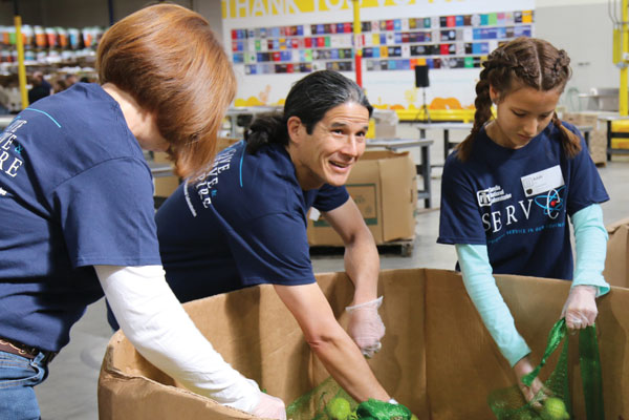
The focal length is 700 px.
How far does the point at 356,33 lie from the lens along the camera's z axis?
22.7 feet

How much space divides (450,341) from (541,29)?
1115 cm

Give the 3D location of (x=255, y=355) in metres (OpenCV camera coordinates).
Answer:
(-0.14, 0.35, 1.67)

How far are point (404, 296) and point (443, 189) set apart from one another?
338 mm

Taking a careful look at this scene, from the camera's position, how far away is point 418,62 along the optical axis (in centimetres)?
1220

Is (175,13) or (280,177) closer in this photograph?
(175,13)

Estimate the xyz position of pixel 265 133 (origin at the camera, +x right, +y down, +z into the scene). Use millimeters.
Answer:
(-110, -171, 1577)

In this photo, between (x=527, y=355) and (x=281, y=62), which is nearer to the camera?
(x=527, y=355)

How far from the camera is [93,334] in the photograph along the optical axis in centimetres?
354

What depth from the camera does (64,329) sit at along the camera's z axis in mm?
1029

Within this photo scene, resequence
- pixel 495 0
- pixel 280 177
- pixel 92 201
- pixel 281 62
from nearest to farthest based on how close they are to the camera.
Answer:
pixel 92 201 < pixel 280 177 < pixel 495 0 < pixel 281 62

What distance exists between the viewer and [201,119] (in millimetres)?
1025

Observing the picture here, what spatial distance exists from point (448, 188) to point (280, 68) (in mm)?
12172

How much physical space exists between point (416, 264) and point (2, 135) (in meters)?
3.72

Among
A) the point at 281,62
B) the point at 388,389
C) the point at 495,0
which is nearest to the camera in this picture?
the point at 388,389

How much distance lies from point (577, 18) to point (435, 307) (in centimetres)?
1098

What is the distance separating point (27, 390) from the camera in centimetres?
100

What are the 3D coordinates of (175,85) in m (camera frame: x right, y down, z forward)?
(-0.20, -0.18, 0.99)

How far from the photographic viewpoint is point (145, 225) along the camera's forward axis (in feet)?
3.04

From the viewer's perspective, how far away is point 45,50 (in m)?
10.5

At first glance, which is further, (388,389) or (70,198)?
(388,389)

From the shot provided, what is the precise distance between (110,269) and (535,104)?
0.97 meters

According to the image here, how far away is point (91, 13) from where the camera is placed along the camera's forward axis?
16.1 meters
